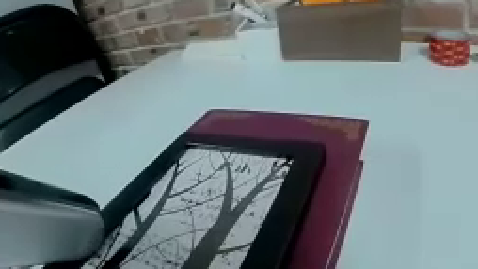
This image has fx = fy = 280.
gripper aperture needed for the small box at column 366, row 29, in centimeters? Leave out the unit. 8.6
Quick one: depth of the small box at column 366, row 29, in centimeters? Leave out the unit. 39.9
